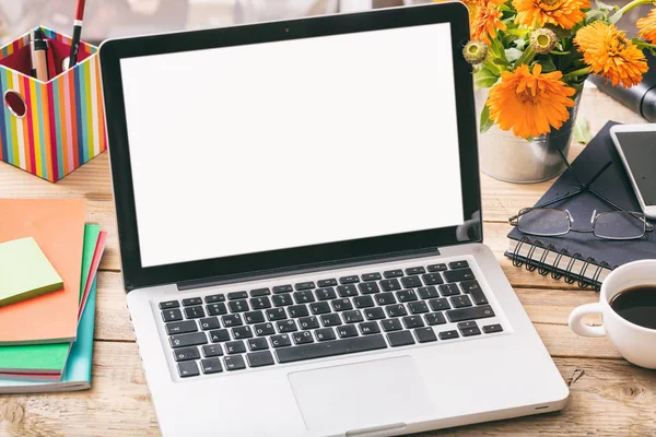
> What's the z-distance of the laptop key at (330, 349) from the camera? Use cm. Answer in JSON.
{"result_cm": 109.9}
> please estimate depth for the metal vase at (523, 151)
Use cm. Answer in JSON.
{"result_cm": 131.9}
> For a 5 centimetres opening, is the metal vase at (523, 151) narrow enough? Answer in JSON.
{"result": false}
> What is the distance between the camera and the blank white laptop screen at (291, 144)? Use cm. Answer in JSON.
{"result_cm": 116.5}
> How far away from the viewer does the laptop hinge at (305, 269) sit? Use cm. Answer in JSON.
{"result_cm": 117.3}
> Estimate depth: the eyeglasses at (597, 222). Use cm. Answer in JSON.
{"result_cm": 124.6}
